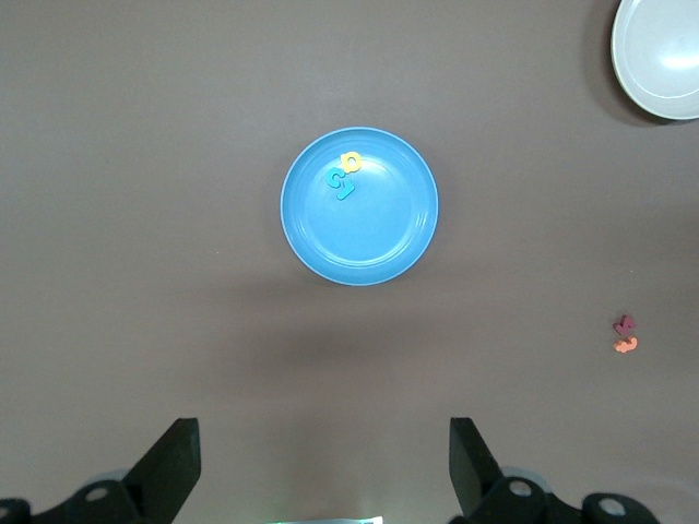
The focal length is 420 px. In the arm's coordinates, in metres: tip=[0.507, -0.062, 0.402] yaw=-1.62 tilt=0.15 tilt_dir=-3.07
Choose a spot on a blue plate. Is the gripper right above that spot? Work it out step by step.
Blue plate: at (357, 210)
Going straight down, the gripper lands at: (339, 241)
Gap right in the image ≈ 0.025 m
Gap up in the image ≈ 0.039 m
Image right, in the arm's axes = (cos(yaw), sin(yaw)) = (cos(-1.62), sin(-1.62)) = (-0.049, -0.999)
Image up, in the arm's axes = (-sin(yaw), cos(yaw)) = (0.999, -0.049)
Move = gap right × image right + gap up × image up = 0.025 × (-0.049, -0.999) + 0.039 × (0.999, -0.049) = (0.038, -0.027) m
Target = tip + move = (0.507, -0.062) + (0.038, -0.027) = (0.545, -0.089) m
Distance to move = √(0.038² + (-0.027)²) = 0.047 m
Lined up (within 0.02 m)? 0.047 ≥ 0.02, so no
